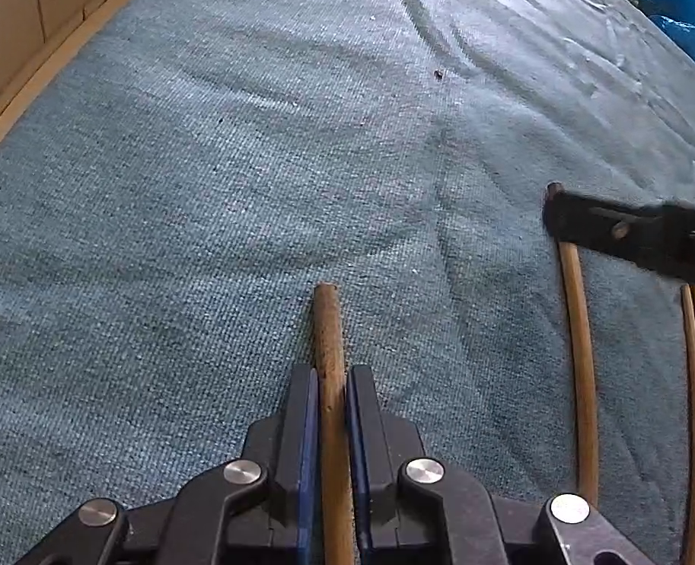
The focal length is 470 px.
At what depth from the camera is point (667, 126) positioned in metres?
0.286

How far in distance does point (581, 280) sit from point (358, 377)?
117mm

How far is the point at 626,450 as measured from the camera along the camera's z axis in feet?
0.534

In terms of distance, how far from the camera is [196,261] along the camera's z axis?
129mm

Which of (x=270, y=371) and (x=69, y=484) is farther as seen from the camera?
(x=270, y=371)

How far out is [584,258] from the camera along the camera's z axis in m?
0.190

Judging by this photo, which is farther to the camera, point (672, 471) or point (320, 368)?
point (672, 471)

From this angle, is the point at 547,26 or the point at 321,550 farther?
the point at 547,26

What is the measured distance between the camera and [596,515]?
6.5 centimetres

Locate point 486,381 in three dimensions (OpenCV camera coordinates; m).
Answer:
(0.047, 0.033, 0.150)

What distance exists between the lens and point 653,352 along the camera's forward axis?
188 mm

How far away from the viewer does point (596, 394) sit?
16.6 cm

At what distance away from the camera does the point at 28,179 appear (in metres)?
0.116

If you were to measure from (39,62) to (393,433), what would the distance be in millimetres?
1236

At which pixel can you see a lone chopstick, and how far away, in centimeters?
(581, 359), 16.5 centimeters

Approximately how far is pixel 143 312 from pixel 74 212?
0.124 ft

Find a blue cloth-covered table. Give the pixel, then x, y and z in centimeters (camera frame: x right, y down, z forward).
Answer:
(257, 132), at (-3.1, -5.1, 15.2)

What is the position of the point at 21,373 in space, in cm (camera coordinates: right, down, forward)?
(-8.5, 2.5, 10.0)
